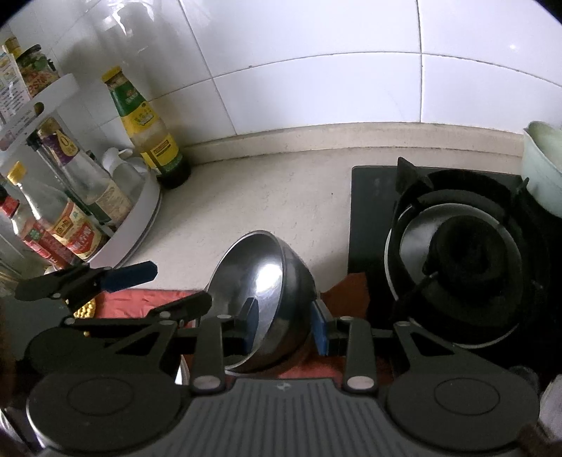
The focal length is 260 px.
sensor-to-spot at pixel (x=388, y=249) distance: 11 inches
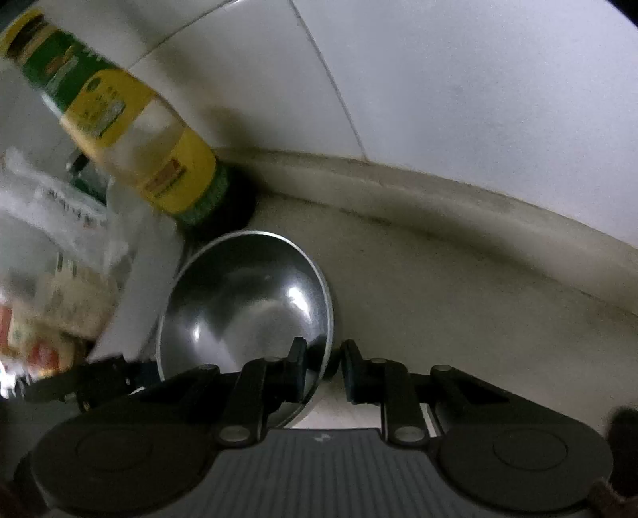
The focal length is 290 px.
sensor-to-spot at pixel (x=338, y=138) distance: 7 inches
